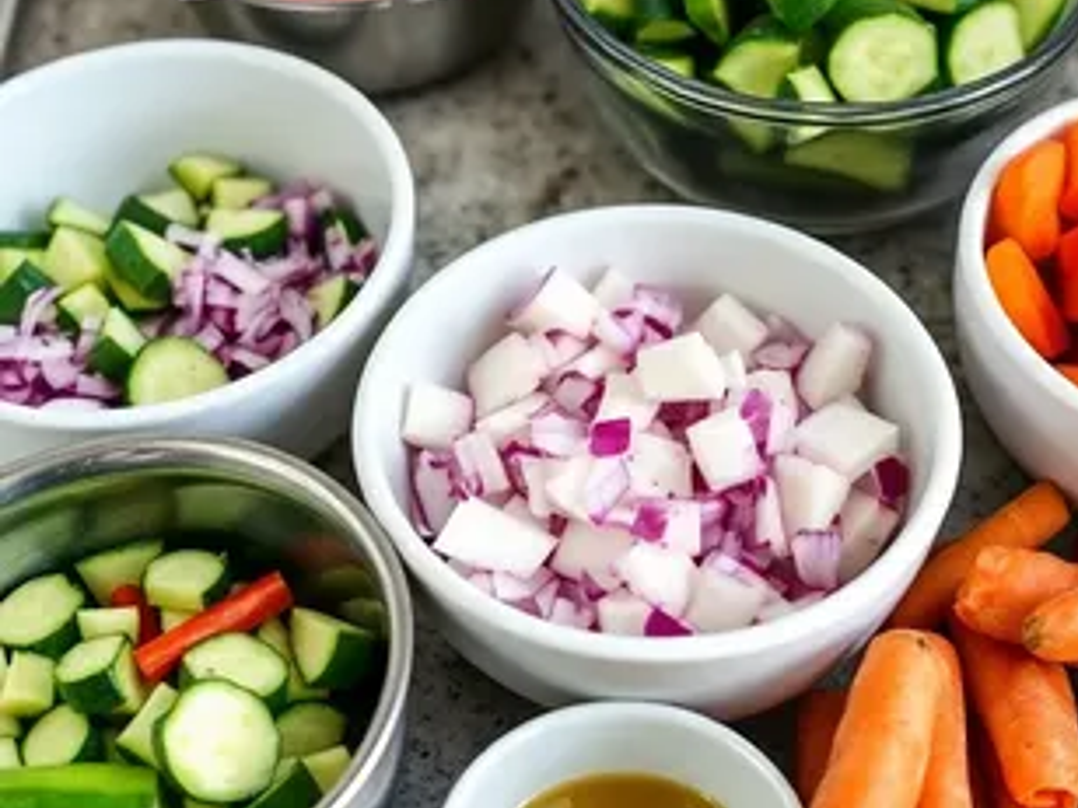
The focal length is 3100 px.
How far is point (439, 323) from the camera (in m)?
0.85
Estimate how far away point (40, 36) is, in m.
0.99
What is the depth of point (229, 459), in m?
0.80
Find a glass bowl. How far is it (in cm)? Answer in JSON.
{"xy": [768, 131], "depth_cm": 86.9}
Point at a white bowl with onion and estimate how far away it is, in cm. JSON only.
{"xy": [670, 463], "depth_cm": 82.3}
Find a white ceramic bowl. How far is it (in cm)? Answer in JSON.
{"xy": [698, 274], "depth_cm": 86.9}
